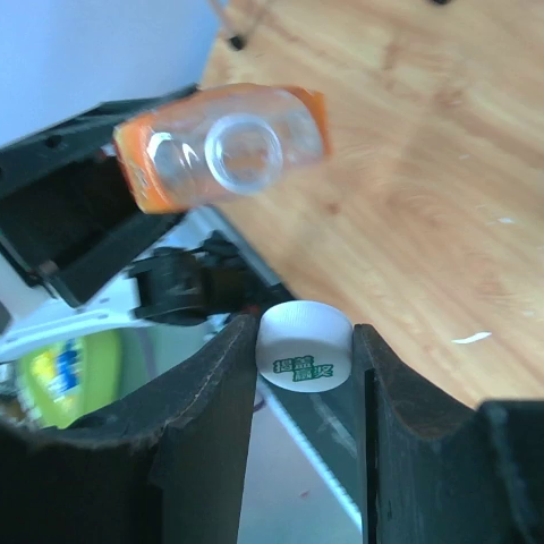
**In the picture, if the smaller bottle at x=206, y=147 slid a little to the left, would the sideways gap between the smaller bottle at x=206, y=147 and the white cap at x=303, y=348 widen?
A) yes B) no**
A) yes

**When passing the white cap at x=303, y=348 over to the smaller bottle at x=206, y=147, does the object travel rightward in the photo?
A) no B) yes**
A) no

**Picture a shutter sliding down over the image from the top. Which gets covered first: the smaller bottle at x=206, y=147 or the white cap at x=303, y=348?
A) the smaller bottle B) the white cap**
A) the smaller bottle

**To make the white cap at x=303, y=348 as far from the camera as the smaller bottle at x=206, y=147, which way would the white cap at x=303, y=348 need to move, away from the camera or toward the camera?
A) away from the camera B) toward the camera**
A) away from the camera

